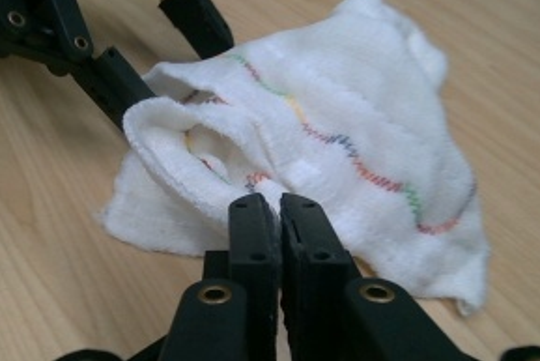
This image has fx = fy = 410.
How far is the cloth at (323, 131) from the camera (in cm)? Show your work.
Actual size ~ 13.1 cm
Endpoints: (154, 97), (465, 160)
Size in the image = sqrt((465 - 154)**2 + (160 - 97)**2) = 317 px
Depth = focal length * actual size / size in the image = 410 * 13.1 / 317 = 16.9 cm
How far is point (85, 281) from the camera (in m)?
0.14
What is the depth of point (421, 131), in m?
0.17
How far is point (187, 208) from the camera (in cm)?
14.4
